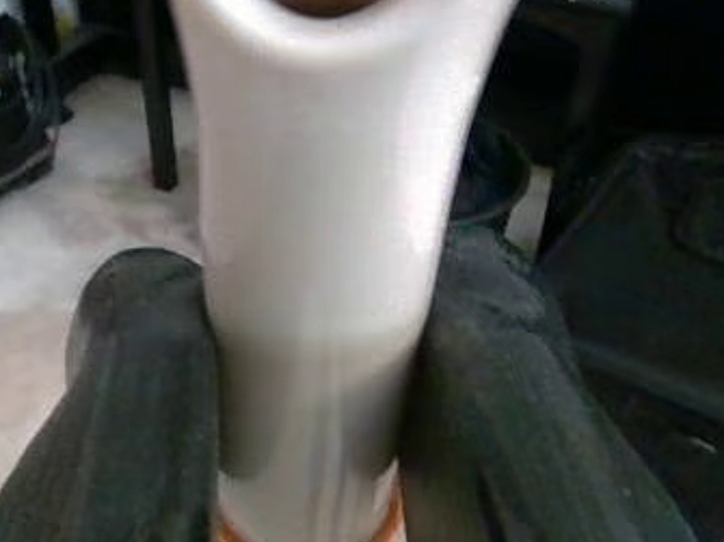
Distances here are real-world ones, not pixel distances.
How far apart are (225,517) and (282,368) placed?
0.03m

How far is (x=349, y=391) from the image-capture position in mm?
81

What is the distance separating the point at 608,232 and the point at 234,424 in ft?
3.15

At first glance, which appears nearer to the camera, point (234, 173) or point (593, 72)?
point (234, 173)

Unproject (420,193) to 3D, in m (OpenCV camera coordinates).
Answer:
(0.004, -0.006, 0.070)

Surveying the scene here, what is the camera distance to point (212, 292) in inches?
3.11

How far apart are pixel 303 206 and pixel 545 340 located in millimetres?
25

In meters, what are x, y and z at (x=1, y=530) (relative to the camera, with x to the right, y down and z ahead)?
(-0.026, 0.019, 0.060)

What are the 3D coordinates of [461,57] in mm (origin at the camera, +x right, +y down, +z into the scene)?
(7, -15, 63)

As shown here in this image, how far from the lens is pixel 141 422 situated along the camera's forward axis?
0.07 metres

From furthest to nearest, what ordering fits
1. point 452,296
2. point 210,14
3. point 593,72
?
point 593,72
point 452,296
point 210,14

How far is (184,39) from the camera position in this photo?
64 millimetres

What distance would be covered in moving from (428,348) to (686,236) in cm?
98.6

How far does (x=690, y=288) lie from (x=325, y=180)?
936 mm

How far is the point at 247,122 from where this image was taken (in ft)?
0.21

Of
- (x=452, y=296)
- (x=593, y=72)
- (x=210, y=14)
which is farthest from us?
(x=593, y=72)

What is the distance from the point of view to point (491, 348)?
0.07 metres

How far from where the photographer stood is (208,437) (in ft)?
0.22

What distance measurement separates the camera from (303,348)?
77mm

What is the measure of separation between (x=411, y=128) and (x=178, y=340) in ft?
0.09

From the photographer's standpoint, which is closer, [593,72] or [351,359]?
[351,359]

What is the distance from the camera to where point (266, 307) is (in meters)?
0.07
